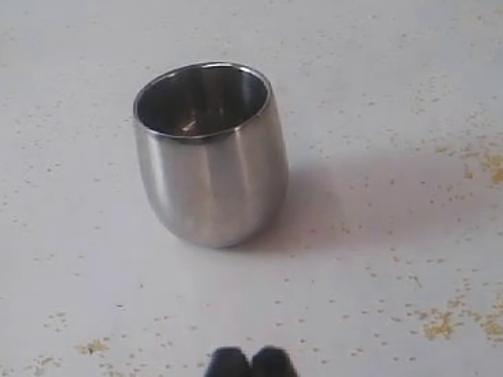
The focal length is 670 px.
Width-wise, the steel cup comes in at 72 mm.
